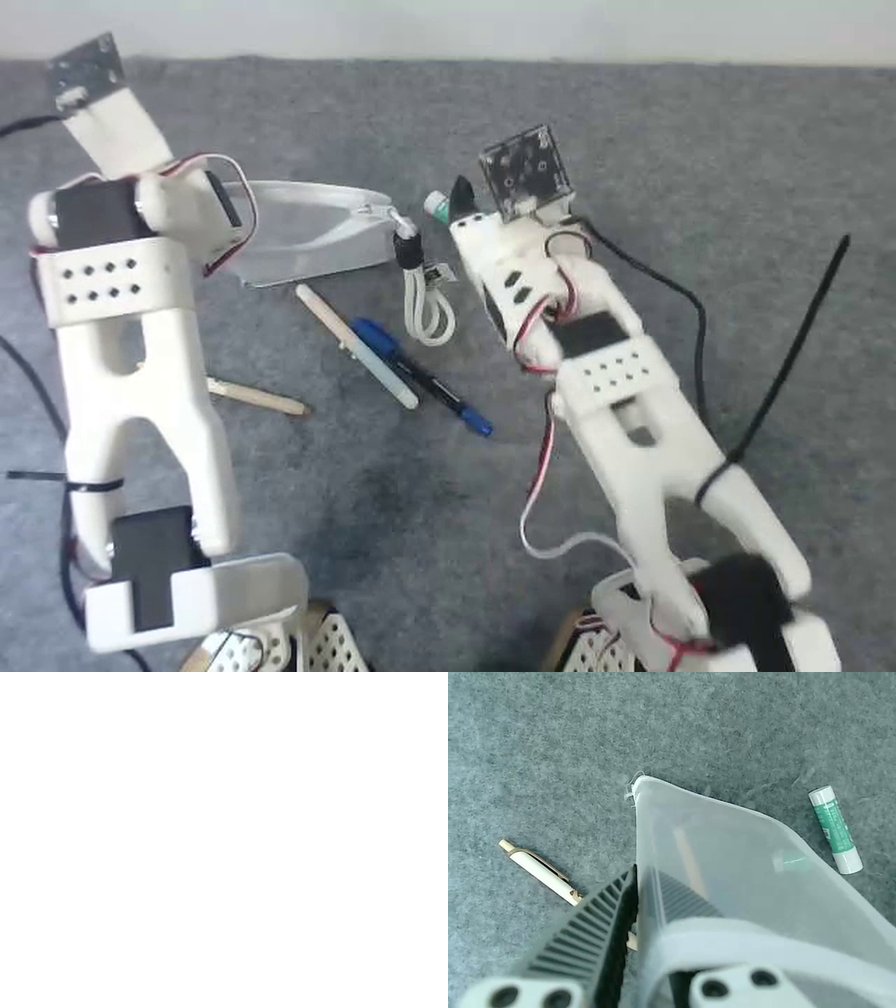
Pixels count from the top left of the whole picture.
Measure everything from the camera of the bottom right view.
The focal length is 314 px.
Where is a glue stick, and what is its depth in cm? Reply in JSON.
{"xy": [835, 829], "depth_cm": 26.3}
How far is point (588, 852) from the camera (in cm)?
25.0
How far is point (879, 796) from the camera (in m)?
0.27
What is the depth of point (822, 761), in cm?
25.9
